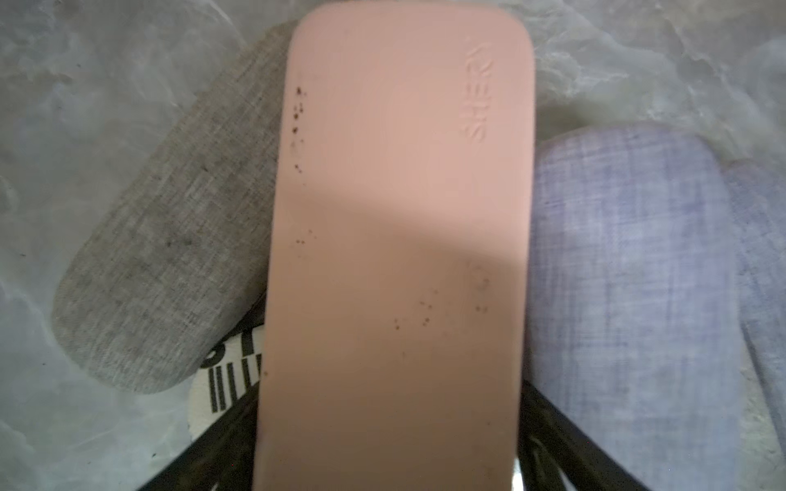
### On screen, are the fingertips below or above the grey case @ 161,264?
The fingertips appear below the grey case @ 161,264 in the image.

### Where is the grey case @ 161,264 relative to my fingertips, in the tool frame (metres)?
It's 0.084 metres left, 0.036 metres up and 0.025 metres forward.

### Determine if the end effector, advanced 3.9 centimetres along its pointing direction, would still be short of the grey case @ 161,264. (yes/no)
no

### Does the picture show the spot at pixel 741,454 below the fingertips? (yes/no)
Yes.

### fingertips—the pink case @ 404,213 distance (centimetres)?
I'd put it at 6.3 centimetres.

